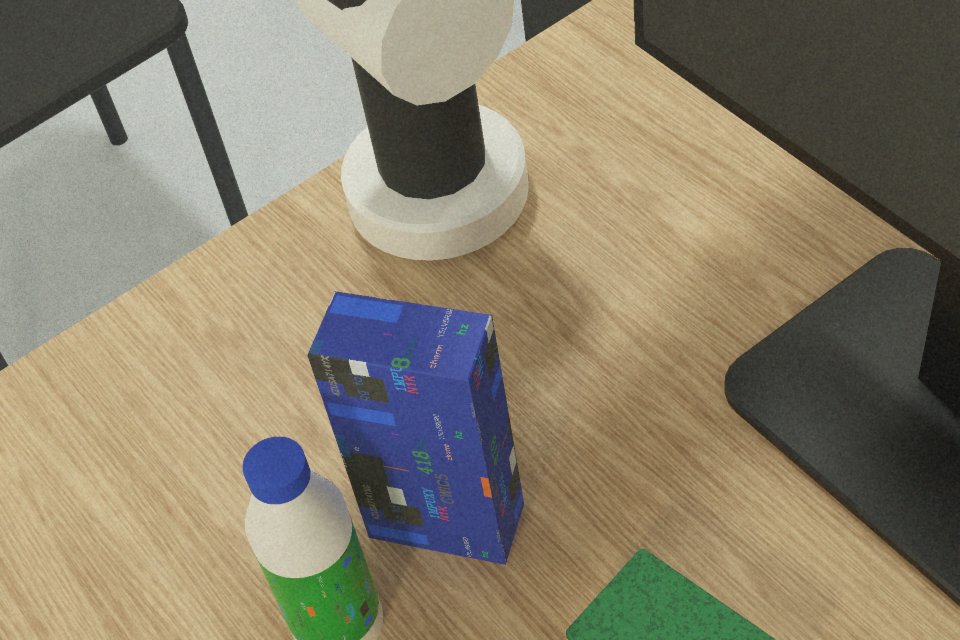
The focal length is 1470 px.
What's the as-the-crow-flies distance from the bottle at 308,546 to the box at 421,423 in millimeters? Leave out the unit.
82
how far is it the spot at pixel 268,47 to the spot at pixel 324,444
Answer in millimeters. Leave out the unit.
1632
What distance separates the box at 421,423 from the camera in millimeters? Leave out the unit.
731
